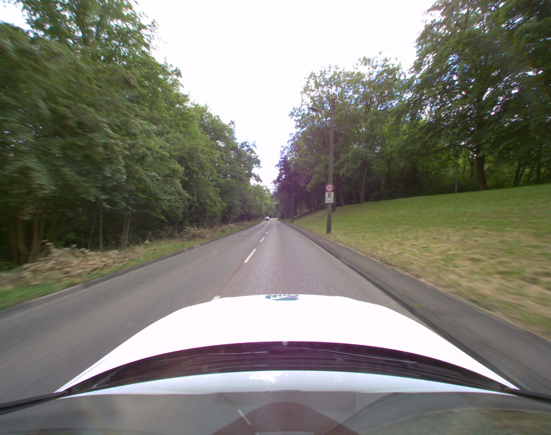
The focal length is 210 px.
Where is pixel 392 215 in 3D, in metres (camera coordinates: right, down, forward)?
(8.01, -0.07, 14.57)

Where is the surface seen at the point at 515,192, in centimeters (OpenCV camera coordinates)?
(1222, -122, 1068)

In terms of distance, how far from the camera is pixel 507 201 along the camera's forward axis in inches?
360

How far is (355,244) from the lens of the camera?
9.39m

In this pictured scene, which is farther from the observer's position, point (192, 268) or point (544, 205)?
point (544, 205)

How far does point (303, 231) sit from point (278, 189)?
4080 cm

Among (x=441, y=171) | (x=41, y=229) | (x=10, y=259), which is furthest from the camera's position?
(x=441, y=171)

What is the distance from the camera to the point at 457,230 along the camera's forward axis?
758cm

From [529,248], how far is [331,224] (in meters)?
16.4

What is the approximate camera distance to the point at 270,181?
59.1 meters

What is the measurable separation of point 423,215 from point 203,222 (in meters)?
18.6

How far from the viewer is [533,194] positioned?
9.10 meters

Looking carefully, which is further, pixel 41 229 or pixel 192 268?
pixel 41 229

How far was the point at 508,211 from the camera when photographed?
7.89 meters

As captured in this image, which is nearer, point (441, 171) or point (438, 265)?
point (438, 265)

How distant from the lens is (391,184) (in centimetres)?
4405

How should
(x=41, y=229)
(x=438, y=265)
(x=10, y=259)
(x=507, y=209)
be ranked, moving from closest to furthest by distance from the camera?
(x=438, y=265) < (x=10, y=259) < (x=507, y=209) < (x=41, y=229)

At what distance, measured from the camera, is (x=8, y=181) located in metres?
5.16

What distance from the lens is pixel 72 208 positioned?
8.96m

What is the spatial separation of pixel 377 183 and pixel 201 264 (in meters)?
54.1

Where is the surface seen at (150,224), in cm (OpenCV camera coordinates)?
(-848, 53, 1361)

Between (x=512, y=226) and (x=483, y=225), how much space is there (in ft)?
2.55

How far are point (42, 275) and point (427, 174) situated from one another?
122 feet
